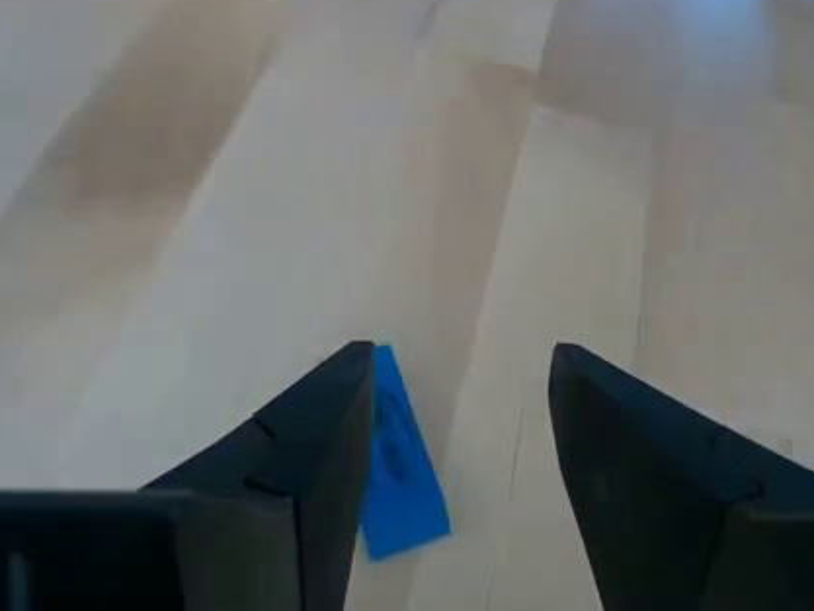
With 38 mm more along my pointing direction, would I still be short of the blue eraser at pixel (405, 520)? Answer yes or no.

no

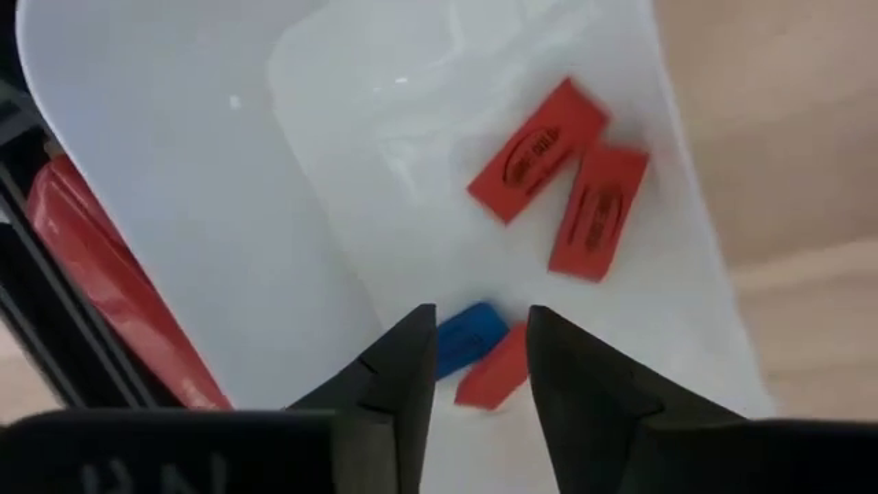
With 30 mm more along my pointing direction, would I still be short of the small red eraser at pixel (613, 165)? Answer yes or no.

yes

